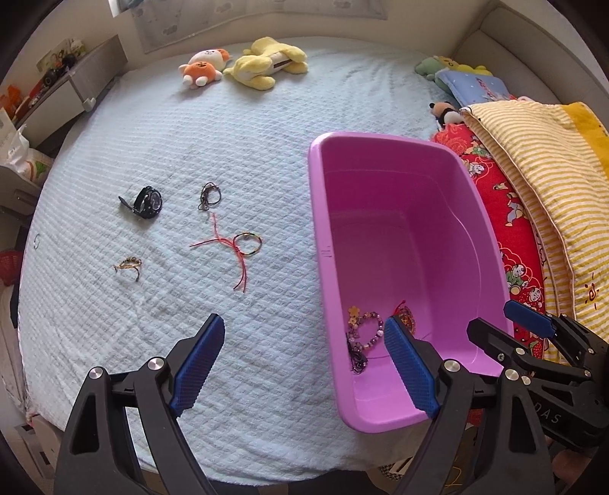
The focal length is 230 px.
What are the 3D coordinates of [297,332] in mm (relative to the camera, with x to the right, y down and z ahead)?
(-12, 127, 371)

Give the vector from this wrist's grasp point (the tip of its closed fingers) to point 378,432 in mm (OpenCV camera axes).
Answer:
(71, 137, 39)

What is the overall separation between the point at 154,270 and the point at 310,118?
0.508 meters

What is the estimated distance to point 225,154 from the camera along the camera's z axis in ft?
1.539

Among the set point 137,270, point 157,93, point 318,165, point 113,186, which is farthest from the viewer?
point 157,93

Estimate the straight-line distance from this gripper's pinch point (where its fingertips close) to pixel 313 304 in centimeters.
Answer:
26.0

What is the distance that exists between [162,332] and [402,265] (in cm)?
46.6

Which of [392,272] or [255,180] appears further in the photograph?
[255,180]

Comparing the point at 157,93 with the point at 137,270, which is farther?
the point at 157,93

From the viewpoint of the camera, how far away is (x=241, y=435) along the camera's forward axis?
301 mm

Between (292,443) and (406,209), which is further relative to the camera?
(406,209)

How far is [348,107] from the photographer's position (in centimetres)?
55.5

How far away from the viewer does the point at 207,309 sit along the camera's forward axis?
0.367m

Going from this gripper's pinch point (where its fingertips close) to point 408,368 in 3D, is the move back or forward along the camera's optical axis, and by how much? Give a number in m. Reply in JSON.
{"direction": "back", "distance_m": 0.044}

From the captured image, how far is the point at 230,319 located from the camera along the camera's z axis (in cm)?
36.6

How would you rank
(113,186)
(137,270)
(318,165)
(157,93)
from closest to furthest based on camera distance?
(318,165)
(137,270)
(113,186)
(157,93)

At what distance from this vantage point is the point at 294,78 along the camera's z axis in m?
0.591

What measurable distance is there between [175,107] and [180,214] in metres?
0.402

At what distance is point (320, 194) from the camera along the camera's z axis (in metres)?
0.245

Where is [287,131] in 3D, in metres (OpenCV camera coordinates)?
(-0.043, -0.295, 0.506)

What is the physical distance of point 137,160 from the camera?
456 mm

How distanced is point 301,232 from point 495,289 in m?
0.339

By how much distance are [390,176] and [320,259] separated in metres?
0.226

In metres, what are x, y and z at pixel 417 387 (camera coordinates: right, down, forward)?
(0.046, 0.054, 0.077)

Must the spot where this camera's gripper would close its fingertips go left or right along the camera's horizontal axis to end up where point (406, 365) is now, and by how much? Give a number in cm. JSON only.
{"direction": "right", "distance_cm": 4.6}

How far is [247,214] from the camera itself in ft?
1.415

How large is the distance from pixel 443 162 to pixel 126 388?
0.433m
